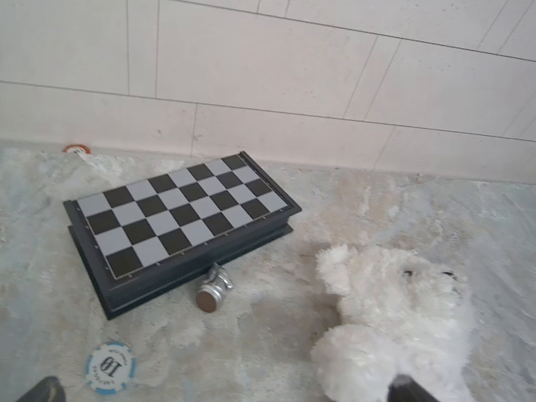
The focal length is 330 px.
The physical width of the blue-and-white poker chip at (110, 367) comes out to 4.0 centimetres.
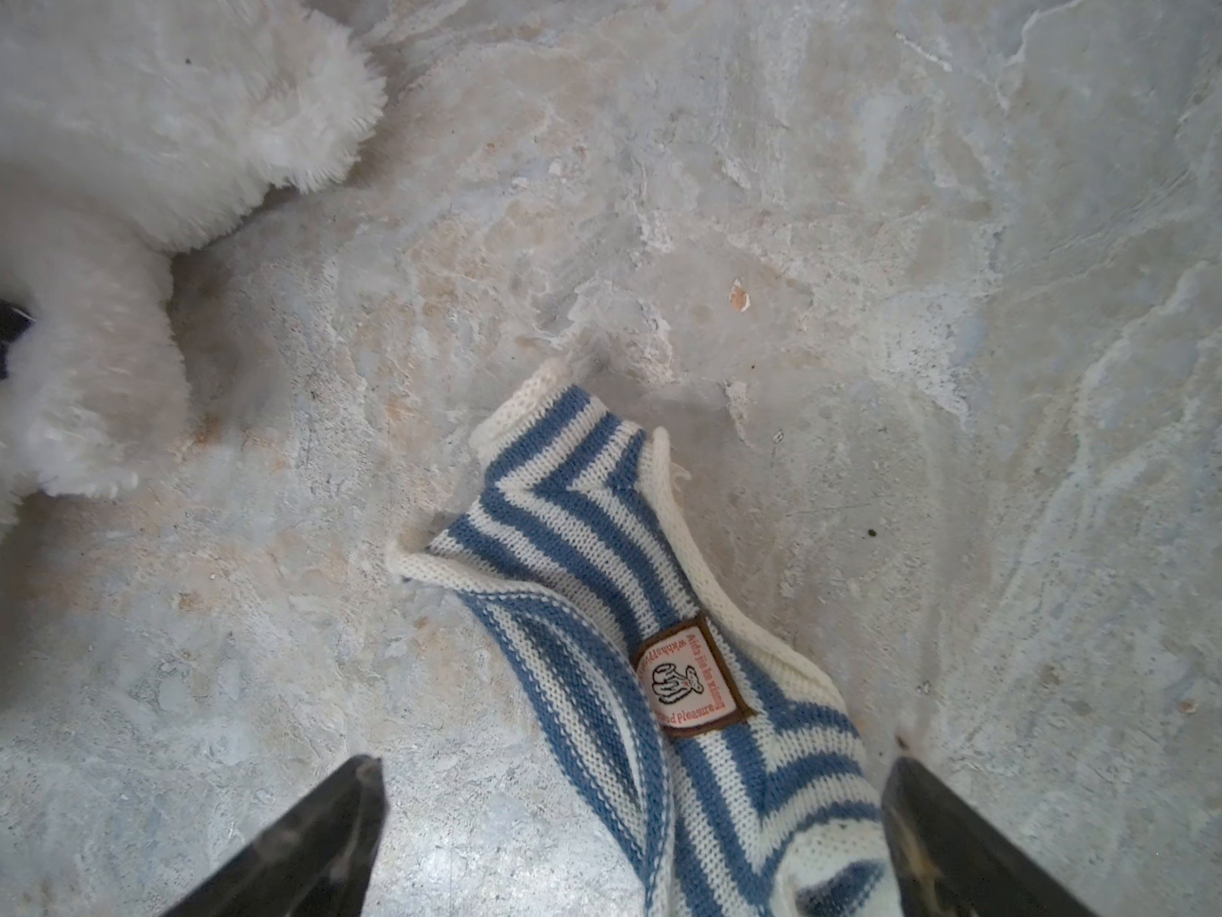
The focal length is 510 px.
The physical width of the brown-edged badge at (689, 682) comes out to 2.8 centimetres.
